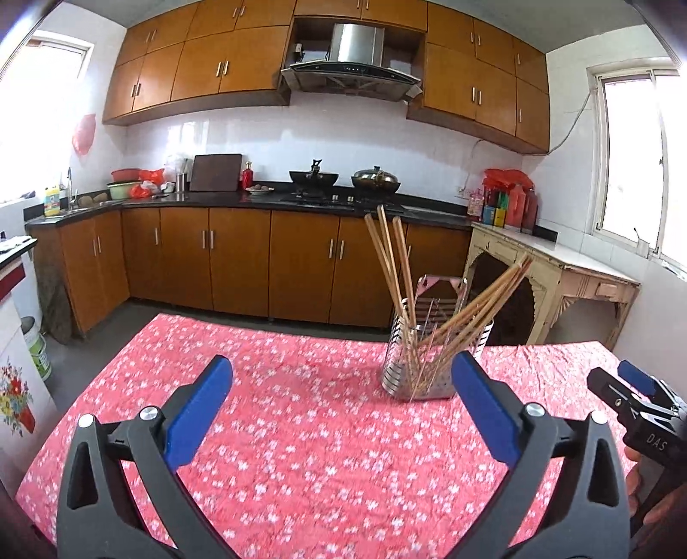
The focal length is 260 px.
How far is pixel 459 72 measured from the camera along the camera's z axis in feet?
3.924

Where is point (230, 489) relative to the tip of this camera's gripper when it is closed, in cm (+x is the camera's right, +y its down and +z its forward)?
(-11.0, 17.2, 5.2)

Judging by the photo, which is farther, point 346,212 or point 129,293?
point 129,293

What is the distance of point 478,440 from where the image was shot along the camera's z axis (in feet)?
0.878

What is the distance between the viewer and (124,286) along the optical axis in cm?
140.5

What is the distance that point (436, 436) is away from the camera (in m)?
0.279

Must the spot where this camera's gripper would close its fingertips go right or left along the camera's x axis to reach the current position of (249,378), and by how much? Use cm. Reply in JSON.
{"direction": "left", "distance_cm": 13.3}

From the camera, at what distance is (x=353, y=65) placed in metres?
1.138

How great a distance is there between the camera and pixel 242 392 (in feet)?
1.037

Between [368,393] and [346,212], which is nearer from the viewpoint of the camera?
[368,393]

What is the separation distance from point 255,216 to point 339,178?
74.4 cm

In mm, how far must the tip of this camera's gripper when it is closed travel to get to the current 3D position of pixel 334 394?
246

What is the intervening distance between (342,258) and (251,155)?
1063mm

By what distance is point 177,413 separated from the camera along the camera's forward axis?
6.5 centimetres

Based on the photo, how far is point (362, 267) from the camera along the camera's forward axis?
4.783ft

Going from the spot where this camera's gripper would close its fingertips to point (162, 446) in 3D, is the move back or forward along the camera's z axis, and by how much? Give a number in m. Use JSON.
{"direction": "back", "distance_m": 0.077}

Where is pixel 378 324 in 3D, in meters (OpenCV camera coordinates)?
(0.221, 0.272, 1.604)

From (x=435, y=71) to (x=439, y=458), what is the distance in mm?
1849

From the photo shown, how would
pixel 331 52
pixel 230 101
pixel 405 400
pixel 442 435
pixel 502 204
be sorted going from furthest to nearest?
pixel 502 204 → pixel 230 101 → pixel 331 52 → pixel 405 400 → pixel 442 435

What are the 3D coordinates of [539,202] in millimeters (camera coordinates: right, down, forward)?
(1521, -593, 1570)

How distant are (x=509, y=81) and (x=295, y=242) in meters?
1.880

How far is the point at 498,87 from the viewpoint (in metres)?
1.219

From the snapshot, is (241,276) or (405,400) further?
(241,276)

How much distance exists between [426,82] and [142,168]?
2289 mm

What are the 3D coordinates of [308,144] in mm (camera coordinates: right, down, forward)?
(-247, -956, 1697)

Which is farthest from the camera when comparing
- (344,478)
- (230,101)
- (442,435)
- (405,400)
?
(230,101)

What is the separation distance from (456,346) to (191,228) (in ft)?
4.866
